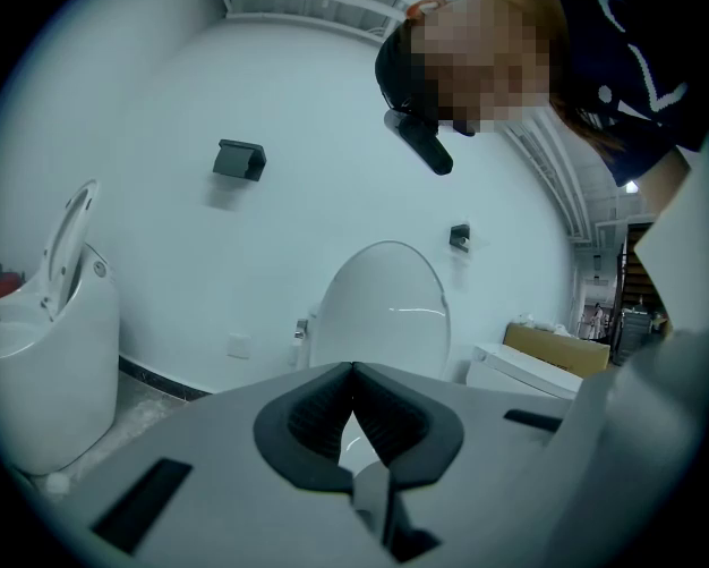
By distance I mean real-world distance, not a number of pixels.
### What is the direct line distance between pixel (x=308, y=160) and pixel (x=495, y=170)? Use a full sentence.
The distance separating pixel (x=308, y=160) and pixel (x=495, y=170) is roughly 1556 millimeters.

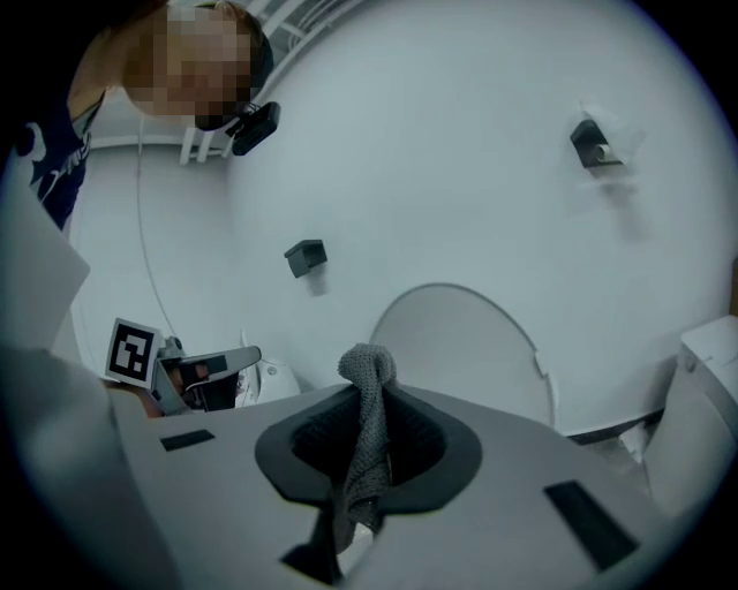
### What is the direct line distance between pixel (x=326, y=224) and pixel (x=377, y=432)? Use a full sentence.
The distance separating pixel (x=326, y=224) and pixel (x=377, y=432) is roughly 816 millimeters.

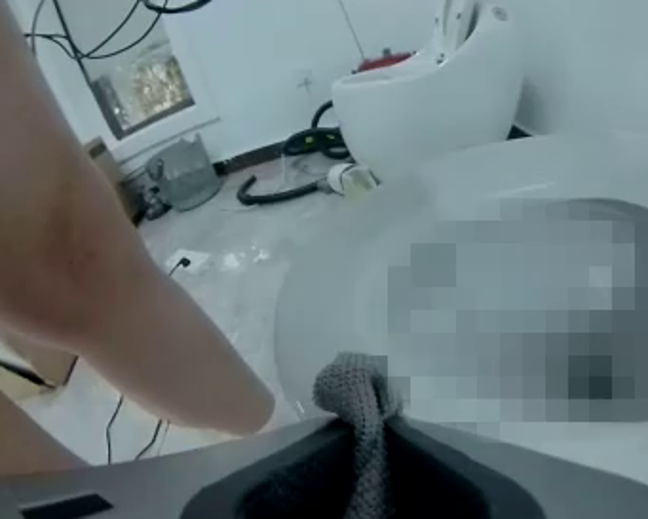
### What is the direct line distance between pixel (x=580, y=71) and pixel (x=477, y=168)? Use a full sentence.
The distance separating pixel (x=580, y=71) and pixel (x=477, y=168) is roughly 961 millimeters.

